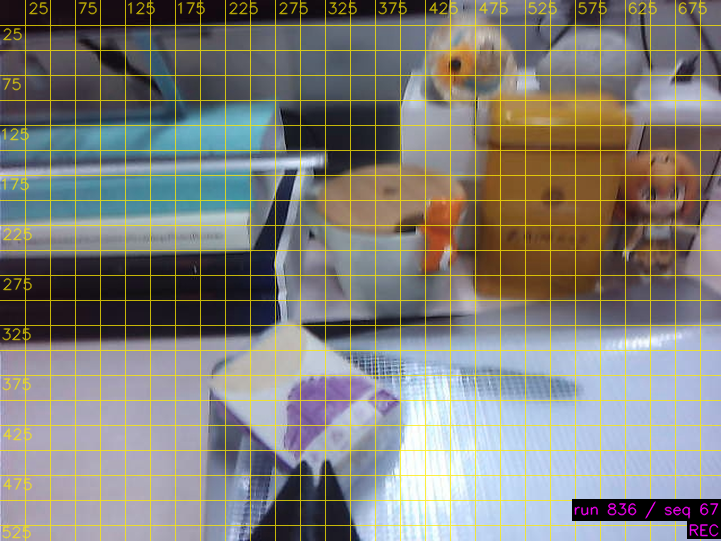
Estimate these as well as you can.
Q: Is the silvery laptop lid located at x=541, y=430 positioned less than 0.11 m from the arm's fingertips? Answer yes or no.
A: No.
